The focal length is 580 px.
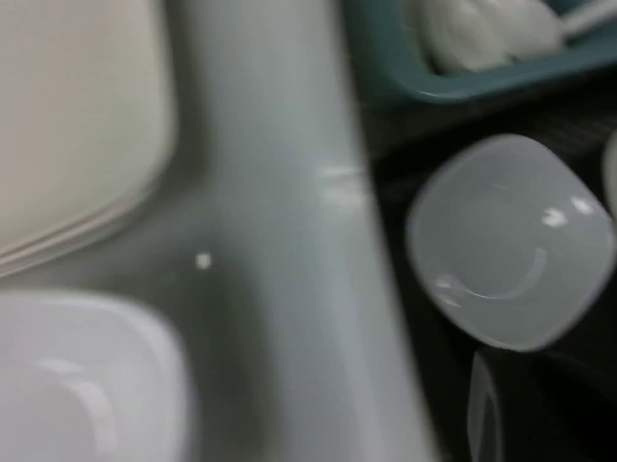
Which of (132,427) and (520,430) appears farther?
(132,427)

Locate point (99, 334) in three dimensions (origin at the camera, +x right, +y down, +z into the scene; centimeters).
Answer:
(-7.8, 3.9, 21.8)

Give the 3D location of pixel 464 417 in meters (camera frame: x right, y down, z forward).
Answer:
(0.085, 0.102, 0.316)

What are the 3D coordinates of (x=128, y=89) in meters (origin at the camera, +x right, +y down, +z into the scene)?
(-0.093, -0.073, 0.301)

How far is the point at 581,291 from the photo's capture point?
355 millimetres

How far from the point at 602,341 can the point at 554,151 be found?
0.131m

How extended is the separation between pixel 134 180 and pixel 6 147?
0.220ft

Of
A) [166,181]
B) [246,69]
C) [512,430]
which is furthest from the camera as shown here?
[166,181]

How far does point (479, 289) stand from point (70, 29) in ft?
0.905

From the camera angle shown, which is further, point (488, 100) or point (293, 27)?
point (488, 100)

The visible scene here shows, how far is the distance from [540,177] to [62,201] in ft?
0.944

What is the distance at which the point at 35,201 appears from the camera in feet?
0.924

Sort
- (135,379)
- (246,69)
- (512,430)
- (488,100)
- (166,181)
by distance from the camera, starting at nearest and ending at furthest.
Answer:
(512,430), (135,379), (246,69), (166,181), (488,100)

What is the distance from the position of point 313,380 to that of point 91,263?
140 millimetres

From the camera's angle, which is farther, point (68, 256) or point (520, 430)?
point (68, 256)

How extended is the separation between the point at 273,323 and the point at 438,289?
10.7 centimetres

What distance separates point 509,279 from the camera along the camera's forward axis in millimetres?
367

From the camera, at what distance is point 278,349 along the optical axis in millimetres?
279

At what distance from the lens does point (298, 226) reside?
237 millimetres

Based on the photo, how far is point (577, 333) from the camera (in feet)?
1.217

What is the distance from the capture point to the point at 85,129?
0.298m

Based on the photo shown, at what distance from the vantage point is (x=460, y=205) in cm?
36.8

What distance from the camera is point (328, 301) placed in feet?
0.720
